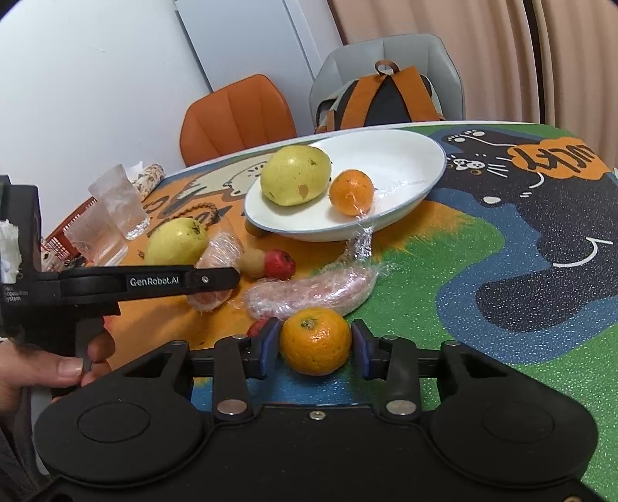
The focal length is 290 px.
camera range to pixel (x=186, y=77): 99.7 cm
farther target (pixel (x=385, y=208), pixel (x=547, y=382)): pixel (x=385, y=208)
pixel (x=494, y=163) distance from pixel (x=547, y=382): 25.3 cm
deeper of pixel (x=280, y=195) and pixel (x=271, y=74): pixel (x=271, y=74)
